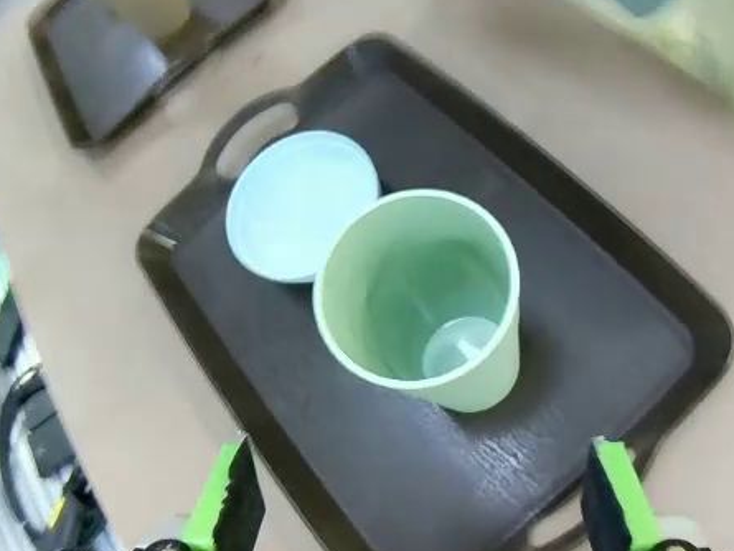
### Distance between the spot at pixel [464, 93] and the spot at pixel [637, 411] please
Answer in cm. Answer in JSON.
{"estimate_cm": 26}

### Which of the spot at pixel [215, 385] and the spot at pixel [634, 400] is at the front, depth-wise? Answer in JSON.
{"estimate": "spot at pixel [634, 400]"}

### Note to self: check how much farther the spot at pixel [296, 12] is from the camera than the spot at pixel [464, 93]. Answer in cm. Answer in JSON.
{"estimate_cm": 12}

### For the spot at pixel [637, 411] and the spot at pixel [583, 25], whose distance to the camera is larger? Answer in JSON.
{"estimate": "spot at pixel [583, 25]"}

### Quick one: depth of the spot at pixel [195, 71] (cm)? Answer in JSON.
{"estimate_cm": 58}

### The spot at pixel [215, 385] is how far from the spot at pixel [195, 71] (cm)? Answer in JSON.
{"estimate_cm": 33}

